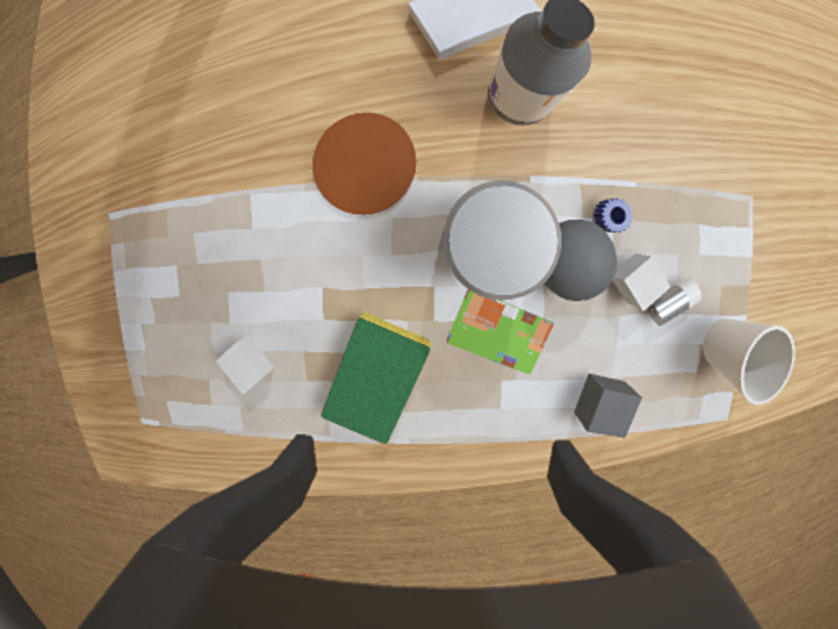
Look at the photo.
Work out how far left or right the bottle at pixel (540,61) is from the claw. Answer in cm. 6.3 cm to the right.
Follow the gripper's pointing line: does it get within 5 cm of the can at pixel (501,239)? Nope.
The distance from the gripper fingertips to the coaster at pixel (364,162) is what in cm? 28.9 cm.
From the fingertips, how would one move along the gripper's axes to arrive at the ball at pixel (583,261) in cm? 10.8 cm to the right / 3.5 cm up / 19.4 cm forward.
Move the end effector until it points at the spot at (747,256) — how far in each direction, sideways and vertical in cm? 33.0 cm to the right / 4.5 cm up.
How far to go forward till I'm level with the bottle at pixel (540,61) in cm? 14.3 cm.
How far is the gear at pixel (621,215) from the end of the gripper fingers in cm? 30.5 cm.
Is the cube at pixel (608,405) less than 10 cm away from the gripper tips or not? Nope.
